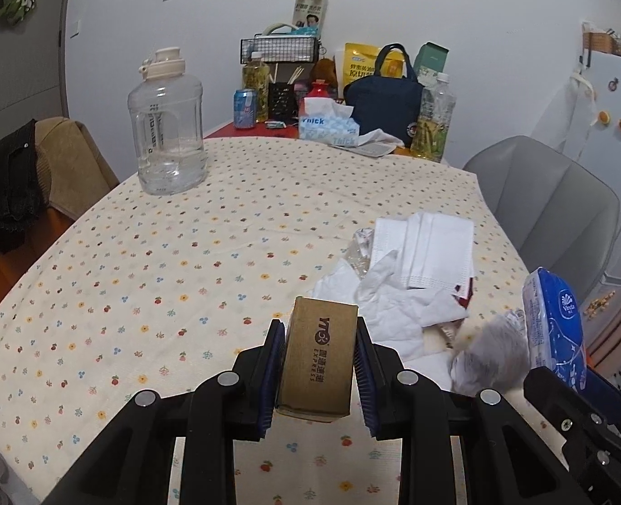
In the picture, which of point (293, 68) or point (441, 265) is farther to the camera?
point (293, 68)

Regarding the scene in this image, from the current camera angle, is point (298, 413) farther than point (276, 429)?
No

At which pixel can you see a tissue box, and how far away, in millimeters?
(326,127), 590 millimeters

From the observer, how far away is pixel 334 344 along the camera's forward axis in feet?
0.33

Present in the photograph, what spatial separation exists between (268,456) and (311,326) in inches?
4.30

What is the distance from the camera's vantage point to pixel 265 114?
2.657 feet

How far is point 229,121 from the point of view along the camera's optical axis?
801 mm

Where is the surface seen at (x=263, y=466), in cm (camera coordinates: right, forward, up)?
(-3.0, 13.4, -13.2)

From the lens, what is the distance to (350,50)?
0.70 m

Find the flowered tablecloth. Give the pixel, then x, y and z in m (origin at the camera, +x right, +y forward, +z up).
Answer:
(179, 256), at (-0.143, 0.281, -0.004)

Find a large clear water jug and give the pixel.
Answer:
[168, 124]

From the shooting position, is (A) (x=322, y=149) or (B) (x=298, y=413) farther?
(A) (x=322, y=149)

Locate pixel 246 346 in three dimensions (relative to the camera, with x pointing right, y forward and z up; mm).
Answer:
(-50, 205, -73)

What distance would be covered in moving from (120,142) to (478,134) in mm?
1696

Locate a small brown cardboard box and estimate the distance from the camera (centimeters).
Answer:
[319,355], 9.7 centimeters

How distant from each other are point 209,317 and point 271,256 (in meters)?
0.10

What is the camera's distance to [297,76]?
2.621 ft

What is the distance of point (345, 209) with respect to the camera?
381 mm

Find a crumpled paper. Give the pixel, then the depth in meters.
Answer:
[490,358], 0.166 meters

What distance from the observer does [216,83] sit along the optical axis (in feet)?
3.05

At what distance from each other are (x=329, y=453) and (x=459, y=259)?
19.0 cm

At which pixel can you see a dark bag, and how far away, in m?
(384,100), 0.631 m

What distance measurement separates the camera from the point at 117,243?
0.29m
